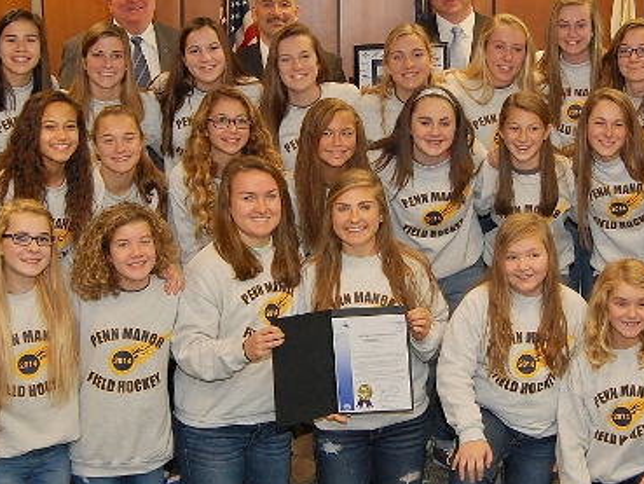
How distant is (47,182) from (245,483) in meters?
1.40

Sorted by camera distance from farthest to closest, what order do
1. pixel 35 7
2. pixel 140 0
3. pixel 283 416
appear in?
pixel 35 7 > pixel 140 0 > pixel 283 416

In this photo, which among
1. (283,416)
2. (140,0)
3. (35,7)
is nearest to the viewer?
(283,416)

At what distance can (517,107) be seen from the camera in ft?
17.2

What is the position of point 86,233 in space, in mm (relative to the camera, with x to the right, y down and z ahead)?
(-858, -32, 4660)

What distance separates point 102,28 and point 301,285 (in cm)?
162

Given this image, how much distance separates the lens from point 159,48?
667cm

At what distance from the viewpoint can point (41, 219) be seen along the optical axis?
14.4 ft

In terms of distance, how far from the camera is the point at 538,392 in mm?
4756

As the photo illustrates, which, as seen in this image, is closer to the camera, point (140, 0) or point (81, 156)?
point (81, 156)

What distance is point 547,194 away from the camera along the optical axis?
17.4 feet

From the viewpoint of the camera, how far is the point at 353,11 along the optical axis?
33.9ft

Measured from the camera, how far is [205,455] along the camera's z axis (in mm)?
4799

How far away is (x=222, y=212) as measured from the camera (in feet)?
15.9

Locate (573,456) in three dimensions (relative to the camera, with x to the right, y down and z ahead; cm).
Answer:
(91, 78, 456)

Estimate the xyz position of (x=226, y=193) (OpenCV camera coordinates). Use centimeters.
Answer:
(-36, -19, 484)

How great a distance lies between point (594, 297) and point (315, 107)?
1467 mm

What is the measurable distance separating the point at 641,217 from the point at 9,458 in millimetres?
2673

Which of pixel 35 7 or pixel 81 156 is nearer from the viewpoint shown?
pixel 81 156

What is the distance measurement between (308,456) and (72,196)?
1537 millimetres

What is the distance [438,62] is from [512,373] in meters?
2.26

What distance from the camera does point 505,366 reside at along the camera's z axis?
4.73m
